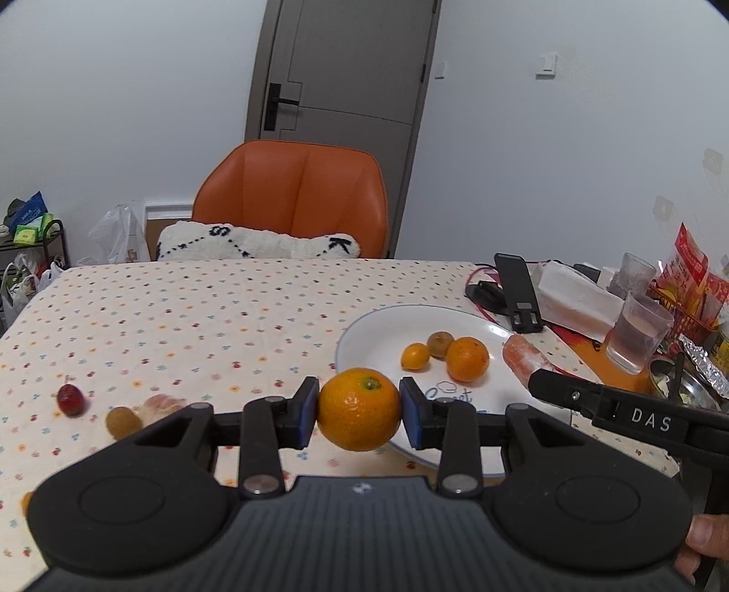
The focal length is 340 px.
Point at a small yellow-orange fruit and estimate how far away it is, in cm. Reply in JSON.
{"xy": [415, 356], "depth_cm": 30.0}
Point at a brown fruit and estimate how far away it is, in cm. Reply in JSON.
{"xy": [439, 344], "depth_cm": 31.6}
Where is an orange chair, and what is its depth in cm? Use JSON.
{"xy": [292, 195], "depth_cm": 79.3}
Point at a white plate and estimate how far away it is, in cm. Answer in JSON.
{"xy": [378, 324], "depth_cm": 31.9}
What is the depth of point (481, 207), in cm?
125.4
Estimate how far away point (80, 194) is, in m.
1.19
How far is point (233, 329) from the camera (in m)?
0.33
